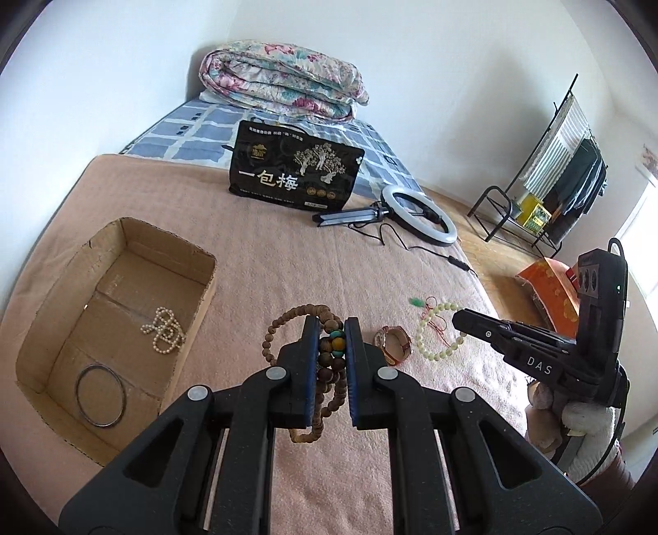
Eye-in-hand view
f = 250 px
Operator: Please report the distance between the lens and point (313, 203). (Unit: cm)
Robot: 50 centimetres
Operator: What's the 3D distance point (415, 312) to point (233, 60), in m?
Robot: 1.07 metres
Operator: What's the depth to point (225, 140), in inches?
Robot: 25 inches
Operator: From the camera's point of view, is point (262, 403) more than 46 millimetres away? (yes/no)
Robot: Yes
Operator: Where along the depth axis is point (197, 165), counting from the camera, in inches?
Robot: 19 inches
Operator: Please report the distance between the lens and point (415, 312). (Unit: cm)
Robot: 42 centimetres
